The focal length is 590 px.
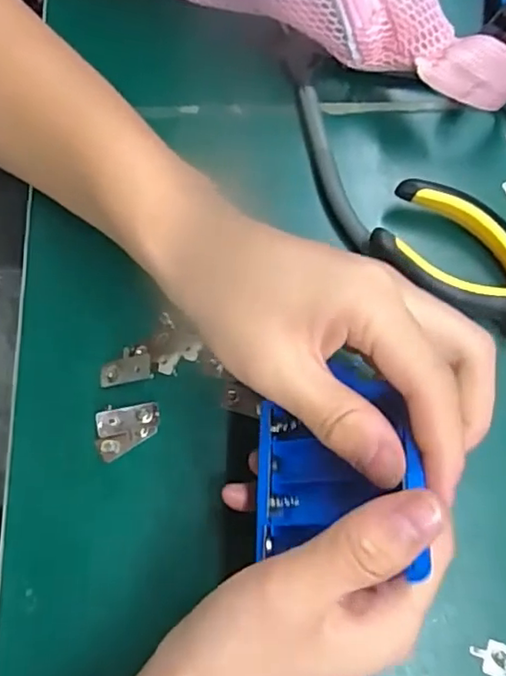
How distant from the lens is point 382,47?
11.51 inches

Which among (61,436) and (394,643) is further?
(61,436)

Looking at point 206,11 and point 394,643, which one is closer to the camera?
point 394,643

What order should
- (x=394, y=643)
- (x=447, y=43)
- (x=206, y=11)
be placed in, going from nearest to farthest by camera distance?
(x=394, y=643), (x=447, y=43), (x=206, y=11)

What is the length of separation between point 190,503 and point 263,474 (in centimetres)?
6.6

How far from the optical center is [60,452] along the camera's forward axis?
0.955ft

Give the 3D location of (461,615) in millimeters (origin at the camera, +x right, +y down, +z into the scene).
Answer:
(97, 129, 272)

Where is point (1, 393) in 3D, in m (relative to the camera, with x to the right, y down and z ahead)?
(-0.170, 0.038, 0.401)

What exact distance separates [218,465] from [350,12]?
22.5cm

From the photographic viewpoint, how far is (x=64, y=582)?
27.7 centimetres

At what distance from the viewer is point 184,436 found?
29.1cm

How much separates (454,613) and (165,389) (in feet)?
0.561

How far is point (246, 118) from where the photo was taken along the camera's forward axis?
12.94 inches

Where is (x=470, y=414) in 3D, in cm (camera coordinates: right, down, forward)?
(7.9, 2.8, 21.4)

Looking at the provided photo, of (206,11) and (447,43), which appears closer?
(447,43)

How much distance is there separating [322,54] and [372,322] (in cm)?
19.1

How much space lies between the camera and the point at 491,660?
0.266m

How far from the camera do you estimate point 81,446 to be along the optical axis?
292 millimetres

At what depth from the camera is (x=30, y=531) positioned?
28.4 cm

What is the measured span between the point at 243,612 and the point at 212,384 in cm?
12.2

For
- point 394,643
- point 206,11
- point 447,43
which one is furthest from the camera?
point 206,11

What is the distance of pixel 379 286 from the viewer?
203 mm

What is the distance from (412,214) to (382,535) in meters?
0.195
